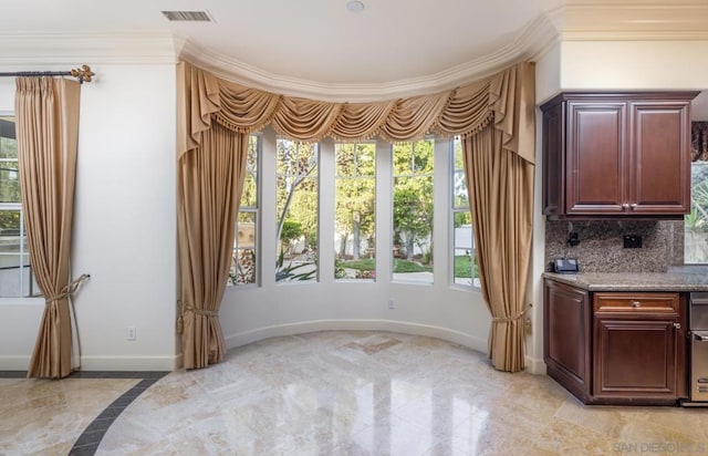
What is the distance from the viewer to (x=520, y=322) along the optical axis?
312 centimetres

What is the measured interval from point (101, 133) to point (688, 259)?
5.54 meters

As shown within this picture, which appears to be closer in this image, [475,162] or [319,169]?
[475,162]

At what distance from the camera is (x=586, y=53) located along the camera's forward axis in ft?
8.95

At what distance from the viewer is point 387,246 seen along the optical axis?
4316 millimetres

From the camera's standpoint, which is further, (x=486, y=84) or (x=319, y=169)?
(x=319, y=169)

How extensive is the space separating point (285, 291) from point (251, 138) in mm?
1807

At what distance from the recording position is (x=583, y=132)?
9.04 feet

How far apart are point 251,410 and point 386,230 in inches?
97.9

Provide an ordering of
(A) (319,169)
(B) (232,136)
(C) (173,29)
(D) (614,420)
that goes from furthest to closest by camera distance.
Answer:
(A) (319,169) → (B) (232,136) → (C) (173,29) → (D) (614,420)

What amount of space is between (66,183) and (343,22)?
2670mm

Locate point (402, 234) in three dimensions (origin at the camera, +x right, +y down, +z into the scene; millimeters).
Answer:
(591, 75, 4309)

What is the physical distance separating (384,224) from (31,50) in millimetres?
3721

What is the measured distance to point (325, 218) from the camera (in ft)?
14.2

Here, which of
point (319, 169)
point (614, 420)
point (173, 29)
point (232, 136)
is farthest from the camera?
point (319, 169)

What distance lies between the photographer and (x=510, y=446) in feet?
6.77

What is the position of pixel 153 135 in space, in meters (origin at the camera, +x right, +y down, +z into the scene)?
(-1.77, -0.81, 3.09)

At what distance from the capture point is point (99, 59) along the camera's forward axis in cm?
307

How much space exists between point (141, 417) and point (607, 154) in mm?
3912

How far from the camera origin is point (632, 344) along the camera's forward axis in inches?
97.7

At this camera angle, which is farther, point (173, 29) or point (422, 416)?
point (173, 29)

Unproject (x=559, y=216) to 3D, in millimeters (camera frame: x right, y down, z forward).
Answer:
(1665, -94, 2850)

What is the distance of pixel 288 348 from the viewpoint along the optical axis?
3699 millimetres
